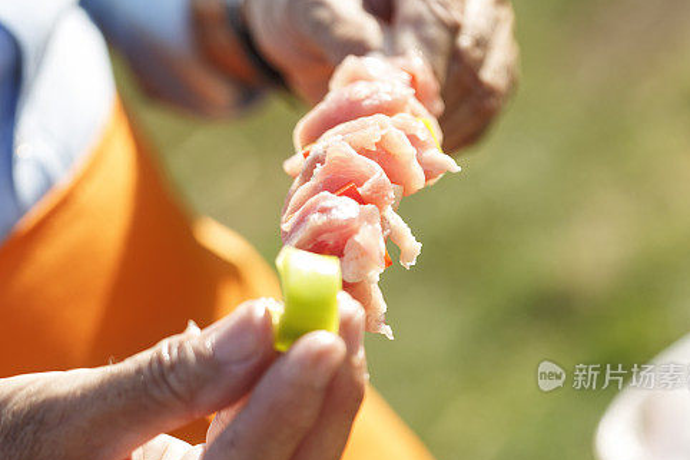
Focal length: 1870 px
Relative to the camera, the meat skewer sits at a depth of 71.0 cm.
